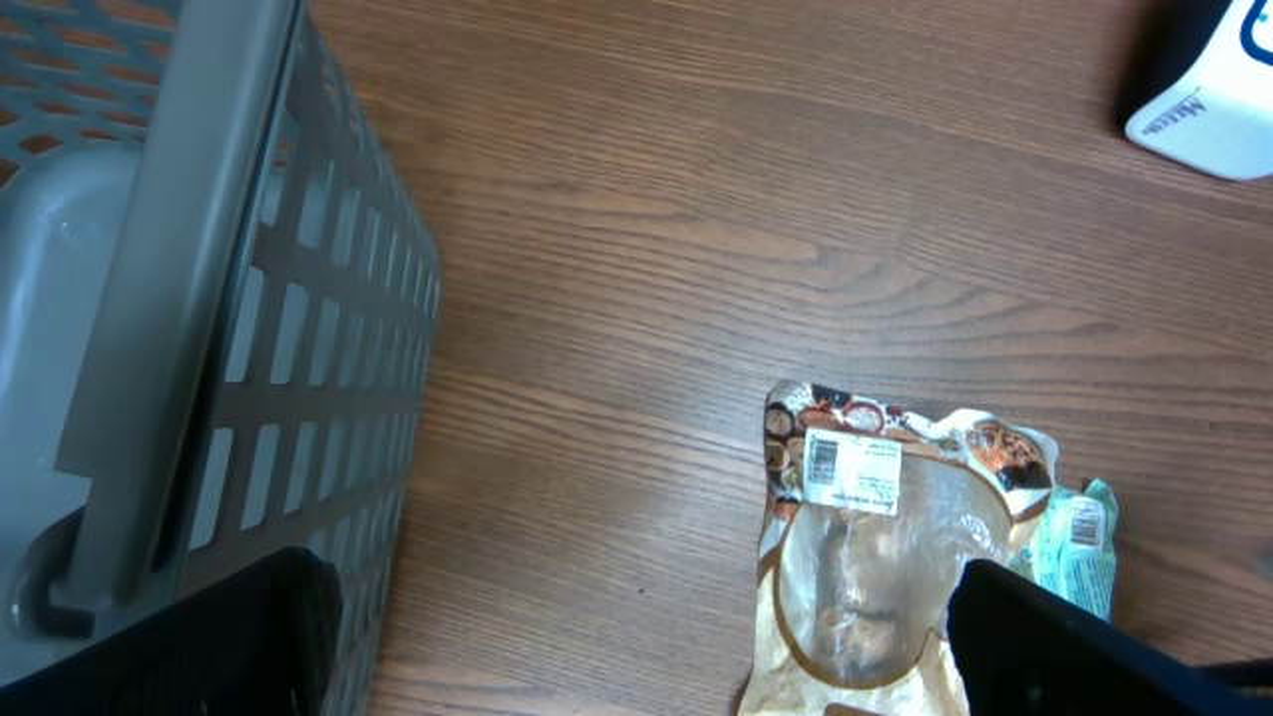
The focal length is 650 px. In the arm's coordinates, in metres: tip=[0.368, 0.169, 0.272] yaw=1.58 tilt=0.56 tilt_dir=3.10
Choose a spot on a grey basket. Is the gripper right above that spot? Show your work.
Grey basket: at (219, 255)
Where the gripper would land: (622, 467)
Error right in the picture ≈ -0.070 m
Error up in the picture ≈ 0.052 m
Picture right, in the arm's axes = (cos(yaw), sin(yaw)) = (cos(1.58), sin(1.58)) = (-0.009, 1.000)
Picture up, in the arm's axes = (-sin(yaw), cos(yaw)) = (-1.000, -0.009)
Move = error right · picture right + error up · picture up = -0.070 · (-0.009, 1.000) + 0.052 · (-1.000, -0.009) = (-0.051, -0.070) m
Target = tip + move = (0.368, 0.169) + (-0.051, -0.070) = (0.317, 0.099) m
Distance to move = √((-0.051)² + (-0.070)²) = 0.087 m
Lined up (within 0.02 m)? 0.087 ≥ 0.02, so no
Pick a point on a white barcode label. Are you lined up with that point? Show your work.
White barcode label: at (850, 460)
Where the gripper would land: (622, 467)
Error right in the picture ≈ 0.119 m
Error up in the picture ≈ 0.007 m
Picture right, in the arm's axes = (cos(yaw), sin(yaw)) = (cos(1.58), sin(1.58)) = (-0.009, 1.000)
Picture up, in the arm's axes = (-sin(yaw), cos(yaw)) = (-1.000, -0.009)
Move = error right · picture right + error up · picture up = 0.119 · (-0.009, 1.000) + 0.007 · (-1.000, -0.009) = (-0.008, 0.119) m
Target = tip + move = (0.368, 0.169) + (-0.008, 0.119) = (0.360, 0.288) m
Distance to move = √((-0.008)² + 0.119²) = 0.119 m
Lined up (within 0.02 m)? 0.119 ≥ 0.02, so no
